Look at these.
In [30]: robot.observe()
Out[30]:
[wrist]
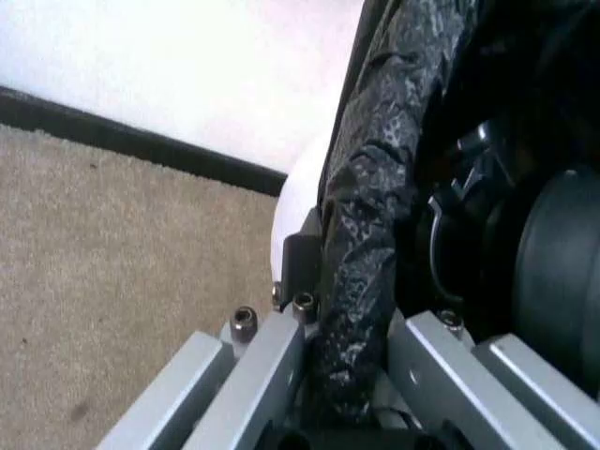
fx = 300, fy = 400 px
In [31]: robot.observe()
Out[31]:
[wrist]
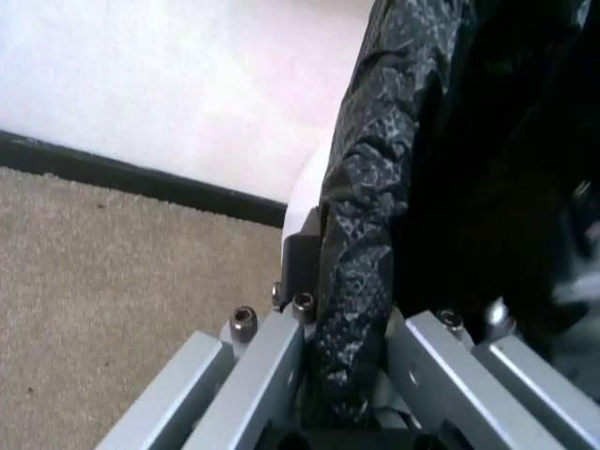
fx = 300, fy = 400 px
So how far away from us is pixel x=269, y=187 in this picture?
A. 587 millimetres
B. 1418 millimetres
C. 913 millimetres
A
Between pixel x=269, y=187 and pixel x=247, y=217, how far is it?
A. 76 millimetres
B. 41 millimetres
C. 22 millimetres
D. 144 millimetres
A
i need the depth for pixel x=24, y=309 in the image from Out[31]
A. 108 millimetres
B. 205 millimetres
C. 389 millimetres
C
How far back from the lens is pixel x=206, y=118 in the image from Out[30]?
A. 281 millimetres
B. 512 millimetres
B
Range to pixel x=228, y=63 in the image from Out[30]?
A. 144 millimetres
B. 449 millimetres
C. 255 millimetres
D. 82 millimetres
B
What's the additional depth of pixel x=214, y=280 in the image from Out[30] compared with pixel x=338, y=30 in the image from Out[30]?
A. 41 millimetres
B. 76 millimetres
B
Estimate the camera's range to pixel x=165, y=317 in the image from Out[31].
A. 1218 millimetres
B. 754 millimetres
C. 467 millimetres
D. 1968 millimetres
C
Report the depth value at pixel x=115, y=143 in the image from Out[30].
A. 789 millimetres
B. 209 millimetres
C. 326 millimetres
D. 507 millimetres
D
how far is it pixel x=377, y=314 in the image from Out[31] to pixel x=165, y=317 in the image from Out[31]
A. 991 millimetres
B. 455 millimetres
B
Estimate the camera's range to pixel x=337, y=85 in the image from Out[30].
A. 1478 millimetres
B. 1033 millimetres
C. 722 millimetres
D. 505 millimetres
D
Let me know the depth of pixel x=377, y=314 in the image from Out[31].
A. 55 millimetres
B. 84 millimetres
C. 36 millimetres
B
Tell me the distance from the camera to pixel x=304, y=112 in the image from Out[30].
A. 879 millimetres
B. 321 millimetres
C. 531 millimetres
C
